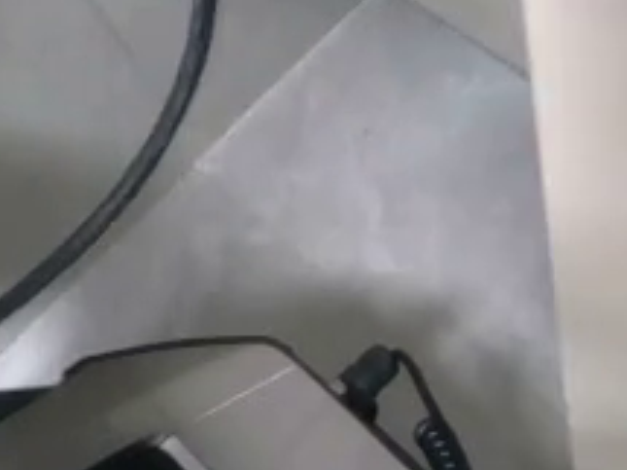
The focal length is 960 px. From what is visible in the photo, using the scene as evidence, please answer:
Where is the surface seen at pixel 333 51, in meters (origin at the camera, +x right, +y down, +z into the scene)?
(0.018, -0.179, 0.973)

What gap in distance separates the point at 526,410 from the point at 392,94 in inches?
13.08

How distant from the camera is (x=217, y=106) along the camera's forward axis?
95.4cm

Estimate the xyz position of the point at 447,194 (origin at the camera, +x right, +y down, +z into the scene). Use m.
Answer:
(0.120, -0.035, 0.881)

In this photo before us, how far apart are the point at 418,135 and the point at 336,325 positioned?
0.643ft

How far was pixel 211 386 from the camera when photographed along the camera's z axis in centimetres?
61.1

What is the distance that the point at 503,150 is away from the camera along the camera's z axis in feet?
2.89

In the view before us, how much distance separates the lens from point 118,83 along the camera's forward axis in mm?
853

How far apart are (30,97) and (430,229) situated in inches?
14.40

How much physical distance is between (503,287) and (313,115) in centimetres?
26.2

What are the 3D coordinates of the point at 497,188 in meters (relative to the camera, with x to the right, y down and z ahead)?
(0.162, -0.040, 0.868)

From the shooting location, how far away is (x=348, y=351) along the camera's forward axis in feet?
2.79

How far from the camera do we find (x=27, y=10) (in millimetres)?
752

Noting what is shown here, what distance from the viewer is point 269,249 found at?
0.92 meters

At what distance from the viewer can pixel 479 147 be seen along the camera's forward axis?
889 millimetres

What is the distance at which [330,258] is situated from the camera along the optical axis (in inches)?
35.15
